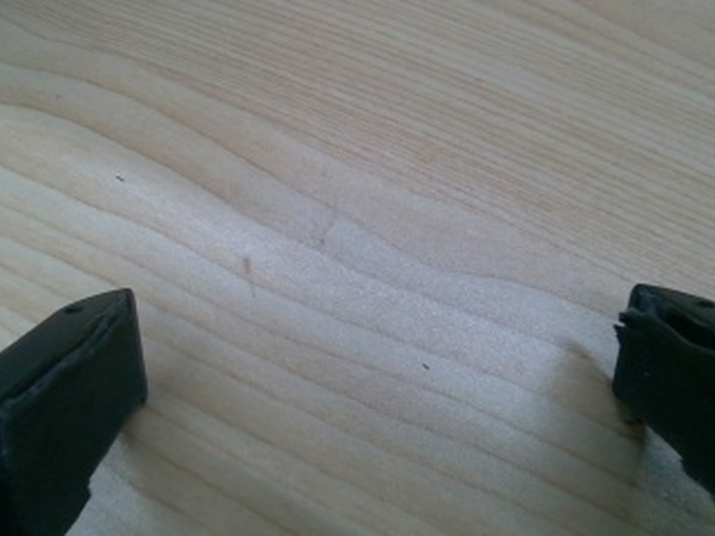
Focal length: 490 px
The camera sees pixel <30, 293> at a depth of 10 cm.
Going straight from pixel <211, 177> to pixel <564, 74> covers 10 cm.
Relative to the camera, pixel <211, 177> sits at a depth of 12 cm.
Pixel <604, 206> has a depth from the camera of 12 cm.
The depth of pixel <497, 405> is 10 cm.
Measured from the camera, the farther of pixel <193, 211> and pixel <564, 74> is pixel <564, 74>.
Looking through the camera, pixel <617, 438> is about 9 cm away.
